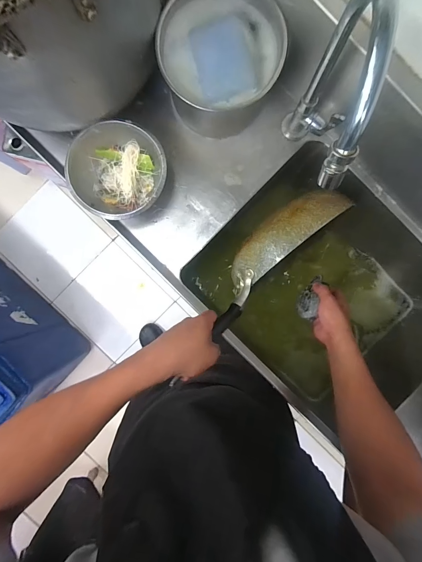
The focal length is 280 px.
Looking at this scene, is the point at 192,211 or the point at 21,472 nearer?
the point at 21,472

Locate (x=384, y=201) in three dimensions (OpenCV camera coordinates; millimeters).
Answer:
(309, -142, 506)

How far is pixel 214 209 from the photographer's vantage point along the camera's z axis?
1.646 ft

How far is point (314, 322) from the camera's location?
23.15 inches

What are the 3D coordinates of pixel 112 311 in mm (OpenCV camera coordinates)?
(-467, 145, 1348)

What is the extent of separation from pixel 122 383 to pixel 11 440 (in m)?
0.12

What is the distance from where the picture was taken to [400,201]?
496 mm

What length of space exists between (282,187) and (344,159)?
1.374 ft

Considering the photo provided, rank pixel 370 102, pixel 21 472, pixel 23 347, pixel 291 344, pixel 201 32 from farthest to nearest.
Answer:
pixel 23 347 → pixel 291 344 → pixel 201 32 → pixel 21 472 → pixel 370 102

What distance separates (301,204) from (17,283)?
1194 mm

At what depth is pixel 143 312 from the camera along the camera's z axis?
136.9 cm

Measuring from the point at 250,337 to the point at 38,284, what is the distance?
1.07 m

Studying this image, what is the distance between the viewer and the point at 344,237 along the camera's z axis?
0.67 meters

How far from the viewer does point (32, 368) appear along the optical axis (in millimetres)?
871

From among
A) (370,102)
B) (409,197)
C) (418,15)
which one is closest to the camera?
(370,102)

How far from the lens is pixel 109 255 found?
1.31 m

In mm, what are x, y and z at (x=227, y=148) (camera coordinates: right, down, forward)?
(29, -234, 501)

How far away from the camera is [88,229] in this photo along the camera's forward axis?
1271 mm

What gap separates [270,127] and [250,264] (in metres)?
0.24

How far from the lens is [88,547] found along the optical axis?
0.24m

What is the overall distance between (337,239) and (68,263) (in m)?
1.15

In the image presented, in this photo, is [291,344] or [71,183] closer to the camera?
[71,183]
